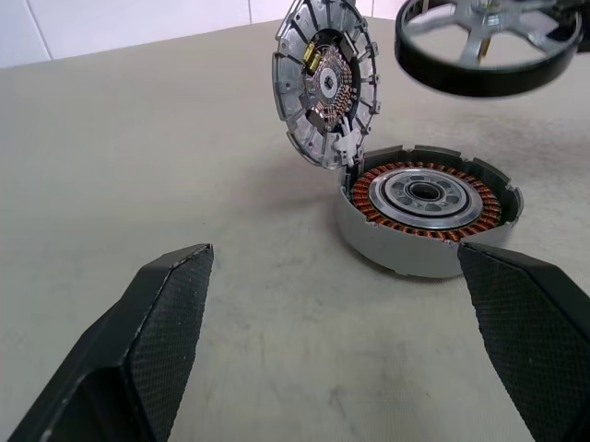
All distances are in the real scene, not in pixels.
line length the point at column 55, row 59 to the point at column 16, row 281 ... 51.3 centimeters
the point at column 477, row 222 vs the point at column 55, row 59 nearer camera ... The point at column 477, row 222
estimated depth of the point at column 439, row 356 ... 13.2 centimeters
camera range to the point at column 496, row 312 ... 8.3 centimeters
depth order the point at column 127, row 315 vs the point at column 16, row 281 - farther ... The point at column 16, row 281
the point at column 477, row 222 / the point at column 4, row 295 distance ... 22.1 centimeters
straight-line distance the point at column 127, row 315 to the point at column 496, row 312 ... 7.9 centimeters
